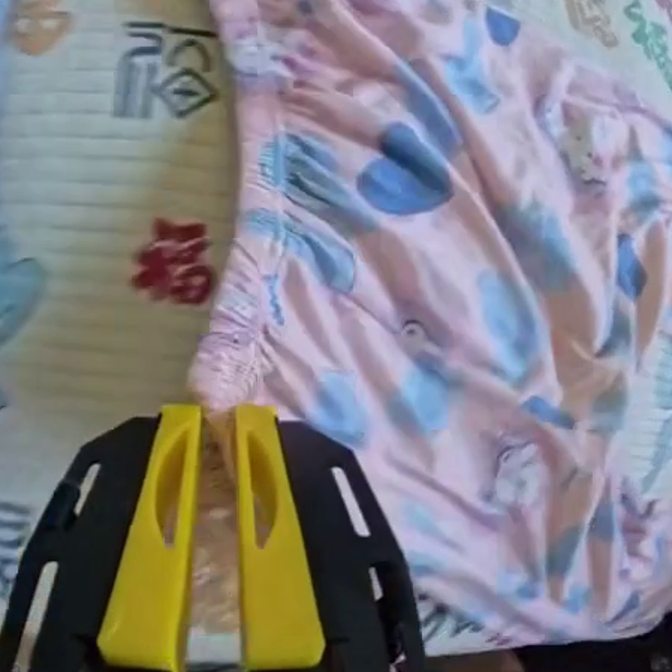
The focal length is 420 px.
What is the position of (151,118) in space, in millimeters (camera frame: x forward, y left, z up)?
(228, 104, 139)

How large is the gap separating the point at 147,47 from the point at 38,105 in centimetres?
8.0

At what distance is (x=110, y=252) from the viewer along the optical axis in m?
0.230

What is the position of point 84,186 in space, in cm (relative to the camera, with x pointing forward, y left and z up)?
(22.0, 14.7, 9.8)

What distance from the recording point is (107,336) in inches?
9.25

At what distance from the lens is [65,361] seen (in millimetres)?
227

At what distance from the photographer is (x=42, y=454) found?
22.6 centimetres

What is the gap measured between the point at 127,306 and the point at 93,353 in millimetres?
38

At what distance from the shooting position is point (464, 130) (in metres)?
0.295

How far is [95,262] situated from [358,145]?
0.186 metres

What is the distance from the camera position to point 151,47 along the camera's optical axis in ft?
0.723

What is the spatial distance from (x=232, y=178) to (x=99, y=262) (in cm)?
9.8

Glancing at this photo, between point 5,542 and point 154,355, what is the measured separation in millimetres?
189

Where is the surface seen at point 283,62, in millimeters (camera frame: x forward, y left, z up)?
(251, 23, 182)

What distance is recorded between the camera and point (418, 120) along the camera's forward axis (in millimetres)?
283

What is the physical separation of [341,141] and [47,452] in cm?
28.8

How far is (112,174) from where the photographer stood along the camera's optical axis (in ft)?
0.738

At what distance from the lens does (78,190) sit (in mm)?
219
